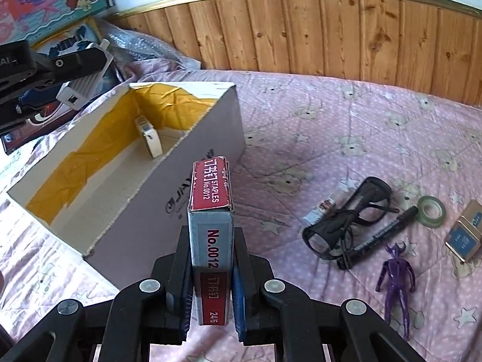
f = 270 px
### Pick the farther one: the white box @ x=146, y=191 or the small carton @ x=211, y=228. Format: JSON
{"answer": "white box"}

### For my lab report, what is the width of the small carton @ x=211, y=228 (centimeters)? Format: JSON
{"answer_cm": 1.4}

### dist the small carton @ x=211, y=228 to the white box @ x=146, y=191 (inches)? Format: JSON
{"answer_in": 6.8}

